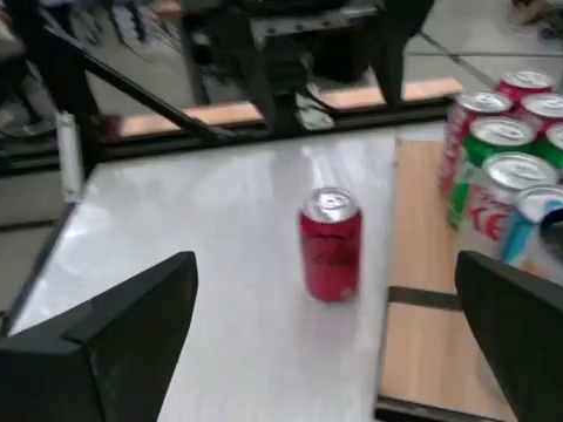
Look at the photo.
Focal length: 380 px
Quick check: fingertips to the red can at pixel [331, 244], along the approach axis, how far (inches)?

approximately 9.4 inches

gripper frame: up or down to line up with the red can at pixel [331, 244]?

down

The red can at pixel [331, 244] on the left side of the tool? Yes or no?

no

